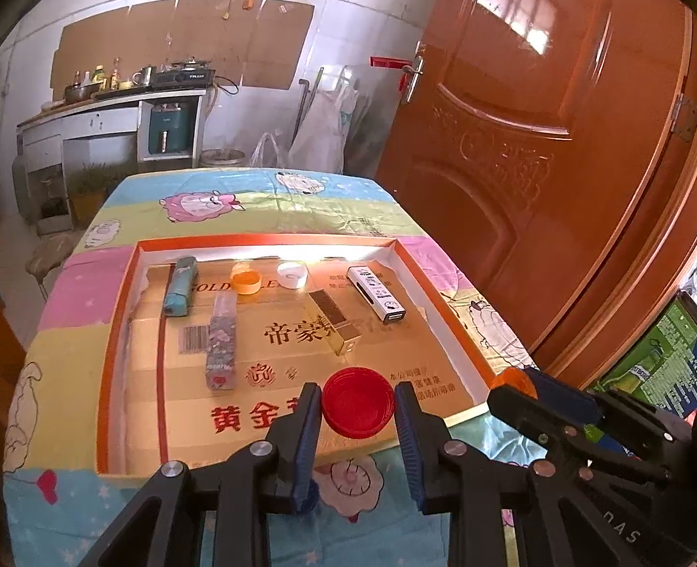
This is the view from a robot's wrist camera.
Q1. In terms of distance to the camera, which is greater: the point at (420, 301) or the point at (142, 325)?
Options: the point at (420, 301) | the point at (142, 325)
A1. the point at (420, 301)

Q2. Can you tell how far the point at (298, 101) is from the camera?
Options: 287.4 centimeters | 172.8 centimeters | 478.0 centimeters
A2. 172.8 centimeters

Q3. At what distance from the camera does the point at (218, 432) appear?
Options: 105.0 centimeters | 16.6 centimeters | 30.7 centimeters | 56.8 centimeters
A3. 16.6 centimeters

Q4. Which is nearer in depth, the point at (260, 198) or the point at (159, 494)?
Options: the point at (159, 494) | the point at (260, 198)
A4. the point at (159, 494)

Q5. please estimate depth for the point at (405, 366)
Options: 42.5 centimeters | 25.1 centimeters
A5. 25.1 centimeters

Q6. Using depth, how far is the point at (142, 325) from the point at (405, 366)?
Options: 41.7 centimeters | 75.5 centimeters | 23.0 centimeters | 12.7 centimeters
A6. 23.0 centimeters

